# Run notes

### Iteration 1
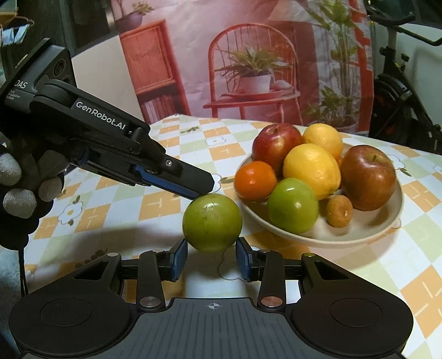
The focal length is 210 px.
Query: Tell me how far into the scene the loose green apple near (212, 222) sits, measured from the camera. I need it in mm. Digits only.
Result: 122
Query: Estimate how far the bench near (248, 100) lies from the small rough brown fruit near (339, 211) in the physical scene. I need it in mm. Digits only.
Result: 811
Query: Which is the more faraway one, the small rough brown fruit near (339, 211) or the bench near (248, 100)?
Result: bench

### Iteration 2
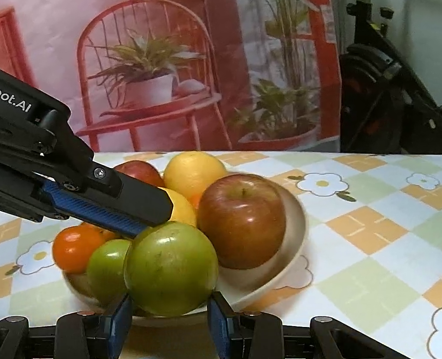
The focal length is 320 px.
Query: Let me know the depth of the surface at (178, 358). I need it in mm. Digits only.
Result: 165
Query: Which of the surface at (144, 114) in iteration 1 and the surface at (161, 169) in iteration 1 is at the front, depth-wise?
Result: surface at (161, 169) in iteration 1

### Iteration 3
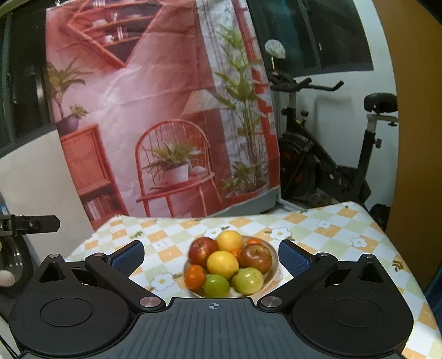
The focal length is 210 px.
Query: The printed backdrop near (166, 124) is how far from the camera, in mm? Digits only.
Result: 977
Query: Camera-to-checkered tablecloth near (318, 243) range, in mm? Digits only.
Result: 413
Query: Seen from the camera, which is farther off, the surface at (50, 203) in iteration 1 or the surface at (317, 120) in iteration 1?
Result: surface at (317, 120) in iteration 1
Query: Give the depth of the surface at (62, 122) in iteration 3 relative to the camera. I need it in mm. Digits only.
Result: 732
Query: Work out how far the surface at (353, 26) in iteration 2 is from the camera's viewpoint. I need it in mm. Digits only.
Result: 1106
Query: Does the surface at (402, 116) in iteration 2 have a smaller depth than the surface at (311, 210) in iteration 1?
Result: No.
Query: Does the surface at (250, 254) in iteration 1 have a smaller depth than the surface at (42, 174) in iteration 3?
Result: Yes.
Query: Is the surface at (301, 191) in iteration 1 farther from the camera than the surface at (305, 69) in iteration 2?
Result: No.
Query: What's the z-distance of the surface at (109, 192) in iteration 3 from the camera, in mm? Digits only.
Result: 927
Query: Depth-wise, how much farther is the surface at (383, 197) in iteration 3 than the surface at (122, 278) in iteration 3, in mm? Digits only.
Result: 933
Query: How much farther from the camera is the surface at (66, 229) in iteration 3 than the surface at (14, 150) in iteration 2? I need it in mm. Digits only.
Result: 1016
